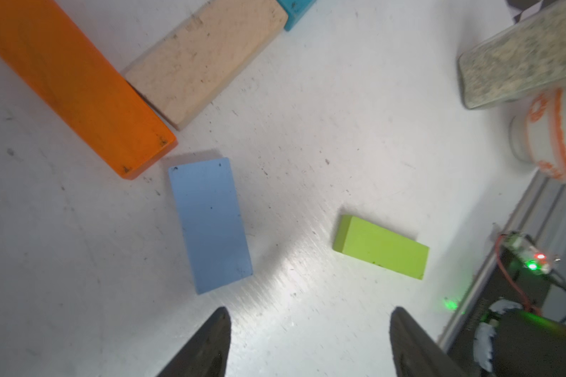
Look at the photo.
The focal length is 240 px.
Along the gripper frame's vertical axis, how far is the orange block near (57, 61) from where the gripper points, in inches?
3.3 in up

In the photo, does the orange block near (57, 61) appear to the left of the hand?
yes

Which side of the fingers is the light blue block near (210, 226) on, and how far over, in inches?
1.7 in to the left

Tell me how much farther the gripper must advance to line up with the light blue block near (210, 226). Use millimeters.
35 mm

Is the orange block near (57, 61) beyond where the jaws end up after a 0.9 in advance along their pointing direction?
yes

